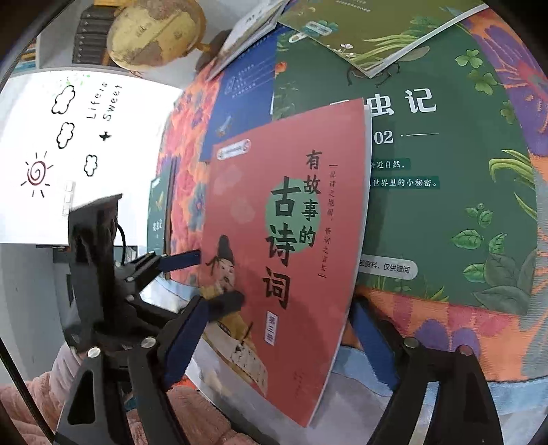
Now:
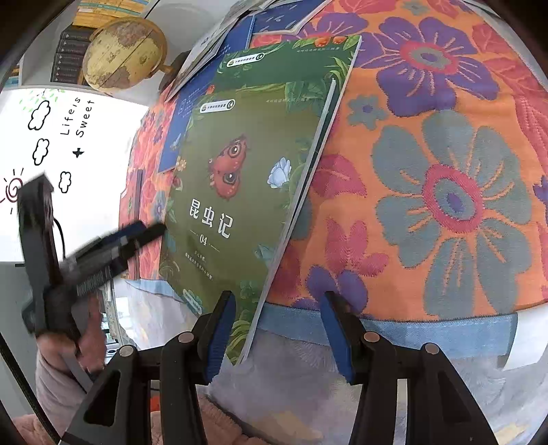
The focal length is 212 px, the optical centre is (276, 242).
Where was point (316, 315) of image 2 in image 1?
hidden
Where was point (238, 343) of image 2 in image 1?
hidden
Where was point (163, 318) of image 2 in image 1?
hidden
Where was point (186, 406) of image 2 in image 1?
on the gripper
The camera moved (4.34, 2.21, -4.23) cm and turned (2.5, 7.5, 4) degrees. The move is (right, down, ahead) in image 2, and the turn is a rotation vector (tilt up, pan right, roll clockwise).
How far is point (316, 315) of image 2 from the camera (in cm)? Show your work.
Same point in image 1: hidden, so can't triangulate
Estimated depth ≈ 12.3 cm
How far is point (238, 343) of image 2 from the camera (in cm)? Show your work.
Same point in image 1: hidden, so can't triangulate
Estimated depth ≈ 15.1 cm
